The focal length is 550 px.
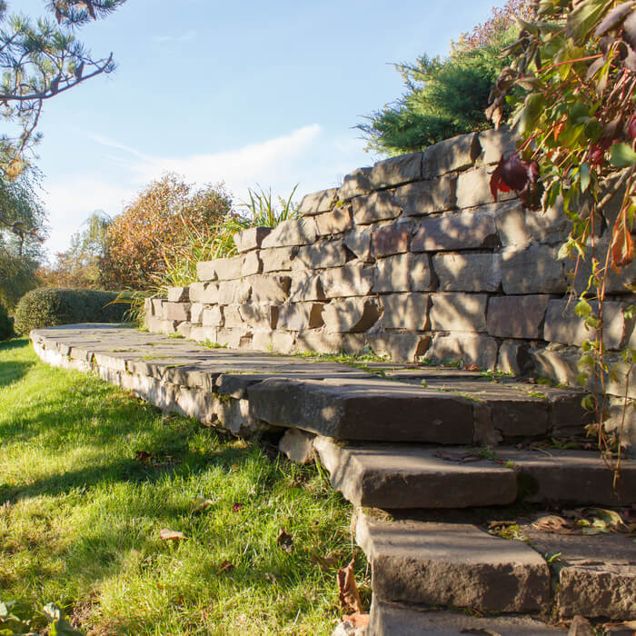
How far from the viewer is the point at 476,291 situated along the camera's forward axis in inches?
135

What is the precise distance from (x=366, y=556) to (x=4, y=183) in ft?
56.4

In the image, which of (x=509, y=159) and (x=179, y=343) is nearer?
(x=509, y=159)

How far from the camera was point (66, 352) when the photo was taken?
6.51 metres

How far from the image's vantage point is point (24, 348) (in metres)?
10.8

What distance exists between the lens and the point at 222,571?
2.03 meters

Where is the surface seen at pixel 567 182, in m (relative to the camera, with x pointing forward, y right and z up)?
(2.54, 1.16, 0.63)

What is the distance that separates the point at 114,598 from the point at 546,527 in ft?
5.03

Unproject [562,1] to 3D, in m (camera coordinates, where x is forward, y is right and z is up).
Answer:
(2.51, 1.12, 1.45)

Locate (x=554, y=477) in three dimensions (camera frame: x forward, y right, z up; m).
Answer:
(2.02, 0.88, -0.59)

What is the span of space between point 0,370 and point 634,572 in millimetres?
8225

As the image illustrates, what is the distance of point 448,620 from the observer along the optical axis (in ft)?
4.86

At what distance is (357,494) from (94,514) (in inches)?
54.9

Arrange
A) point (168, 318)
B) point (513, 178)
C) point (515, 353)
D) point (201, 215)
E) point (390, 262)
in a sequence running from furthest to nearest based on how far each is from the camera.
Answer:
point (201, 215), point (168, 318), point (390, 262), point (515, 353), point (513, 178)

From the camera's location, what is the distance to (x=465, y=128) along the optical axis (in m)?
6.97

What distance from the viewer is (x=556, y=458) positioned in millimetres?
2186

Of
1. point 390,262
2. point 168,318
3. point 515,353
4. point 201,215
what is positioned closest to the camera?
point 515,353

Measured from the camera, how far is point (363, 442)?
87.7 inches

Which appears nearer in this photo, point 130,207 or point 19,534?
point 19,534

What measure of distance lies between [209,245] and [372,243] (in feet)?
12.8

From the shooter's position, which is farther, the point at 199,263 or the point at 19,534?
the point at 199,263

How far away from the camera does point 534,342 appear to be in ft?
10.2

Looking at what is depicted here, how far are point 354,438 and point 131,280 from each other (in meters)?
13.9
